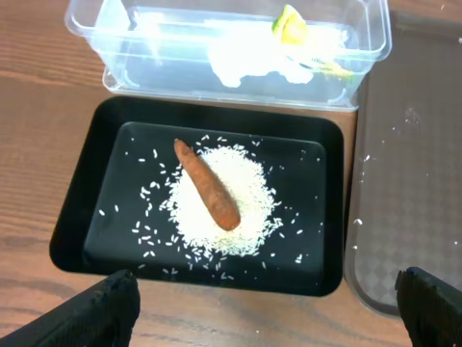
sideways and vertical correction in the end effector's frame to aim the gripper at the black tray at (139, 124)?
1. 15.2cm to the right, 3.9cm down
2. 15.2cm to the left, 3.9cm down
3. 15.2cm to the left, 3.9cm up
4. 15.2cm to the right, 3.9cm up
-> 2
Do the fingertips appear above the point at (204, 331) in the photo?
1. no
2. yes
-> 2
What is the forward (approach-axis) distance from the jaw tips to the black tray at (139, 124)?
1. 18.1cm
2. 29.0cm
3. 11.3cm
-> 2
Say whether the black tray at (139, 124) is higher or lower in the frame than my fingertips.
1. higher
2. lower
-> 1
